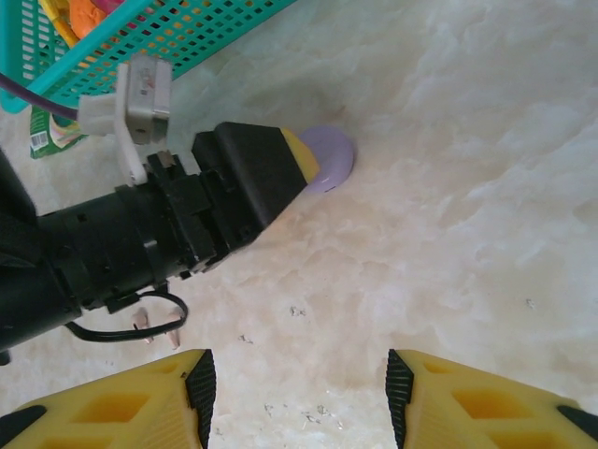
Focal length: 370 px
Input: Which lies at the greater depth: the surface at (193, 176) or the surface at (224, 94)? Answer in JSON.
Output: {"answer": "surface at (224, 94)"}
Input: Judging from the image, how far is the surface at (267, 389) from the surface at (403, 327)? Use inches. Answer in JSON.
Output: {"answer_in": 4.7}
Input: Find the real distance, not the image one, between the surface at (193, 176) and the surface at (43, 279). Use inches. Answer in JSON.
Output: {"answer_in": 3.0}
